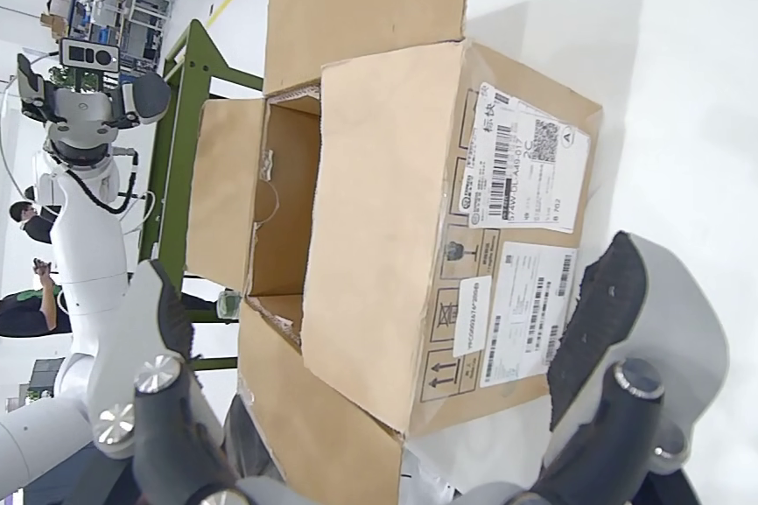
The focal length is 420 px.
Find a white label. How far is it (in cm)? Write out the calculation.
Location: (535, 275)
Opposite edges: (517, 379), (540, 245)
Apparent size = √((540 - 517)² + (379 - 245)²) = 136 px
Physical size ≈ 9.9 cm
Distance = focal length · physical size / apparent size = 420 · 9.9 / 136 = 30.6 cm
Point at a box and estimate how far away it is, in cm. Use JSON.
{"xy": [403, 195], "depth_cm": 25.1}
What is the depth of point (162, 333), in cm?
9.4
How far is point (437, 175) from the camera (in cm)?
23.2
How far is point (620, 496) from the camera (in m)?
0.058
